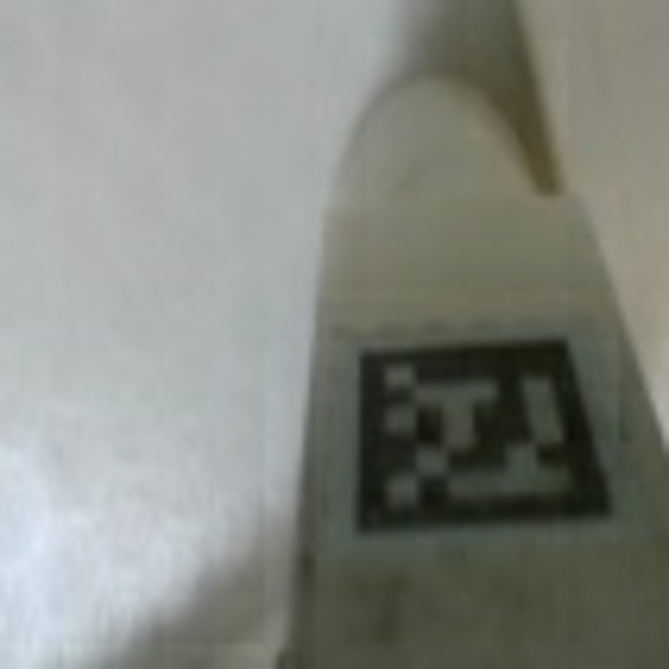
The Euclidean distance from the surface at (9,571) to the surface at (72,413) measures two centimetres.
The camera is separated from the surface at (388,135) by fourteen centimetres.
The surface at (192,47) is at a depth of fourteen centimetres.
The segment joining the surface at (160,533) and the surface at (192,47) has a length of four centimetres.
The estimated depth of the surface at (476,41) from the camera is fourteen centimetres.
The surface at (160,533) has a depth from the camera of sixteen centimetres.
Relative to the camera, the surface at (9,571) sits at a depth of sixteen centimetres.
